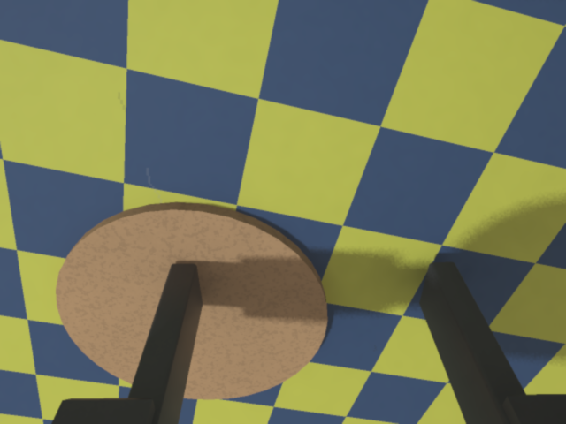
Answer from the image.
Operator: What is the distance between the camera and the spot at pixel (2, 261)?
A: 8.4 cm
B: 12.6 cm
C: 19.0 cm
D: 28.5 cm
Robot: B
Operator: What distance is the spot at pixel (80, 335) from the camera at?
A: 23.0 cm
B: 13.9 cm
Robot: B
Operator: distance from camera to the spot at pixel (332, 207)?
A: 4.9 cm
B: 11.5 cm
C: 7.5 cm
Robot: B
